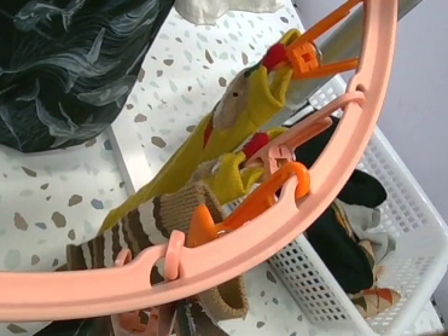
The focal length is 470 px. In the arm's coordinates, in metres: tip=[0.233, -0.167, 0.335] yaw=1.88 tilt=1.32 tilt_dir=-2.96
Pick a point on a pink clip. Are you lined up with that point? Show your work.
Pink clip: pixel (143, 328)
Spot straight below the gripper: (142, 294)
Error right in the image ≈ 0.002 m
Error up in the image ≈ -0.009 m
Image right, in the arm's axes = (cos(yaw), sin(yaw)) = (cos(1.88), sin(1.88)) = (-0.304, 0.953)
Image up, in the arm's axes = (-sin(yaw), cos(yaw)) = (-0.953, -0.304)
Move = error right × image right + error up × image up = 0.002 × (-0.304, 0.953) + (-0.009) × (-0.953, -0.304) = (0.008, 0.005) m
Target = tip + move = (0.233, -0.167) + (0.008, 0.005) = (0.241, -0.162) m
Distance to move = √(0.008² + 0.005²) = 0.009 m
Lined up (within 0.02 m)? 0.009 < 0.02, so yes
